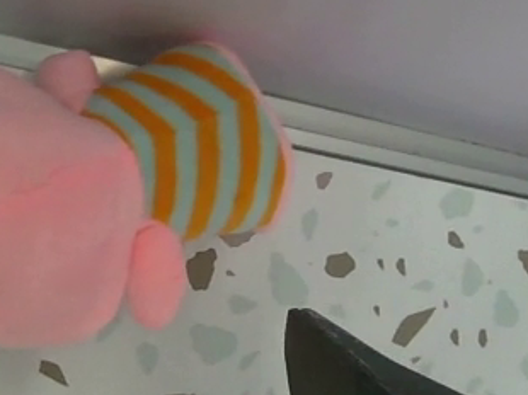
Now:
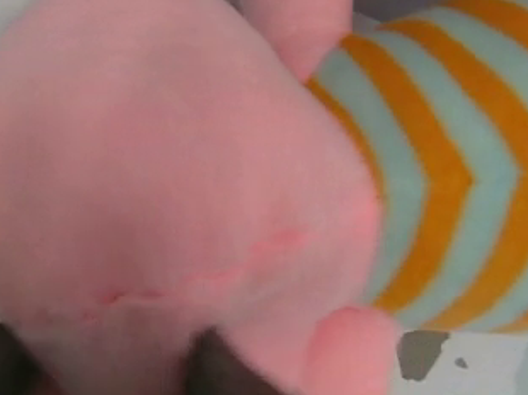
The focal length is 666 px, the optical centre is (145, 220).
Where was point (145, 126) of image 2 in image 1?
out of view
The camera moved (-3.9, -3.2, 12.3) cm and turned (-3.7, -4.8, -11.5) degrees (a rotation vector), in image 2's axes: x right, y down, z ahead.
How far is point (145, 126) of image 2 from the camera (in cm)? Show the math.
Match in image 1: out of view, so can't triangulate
Depth ≈ 12.0 cm
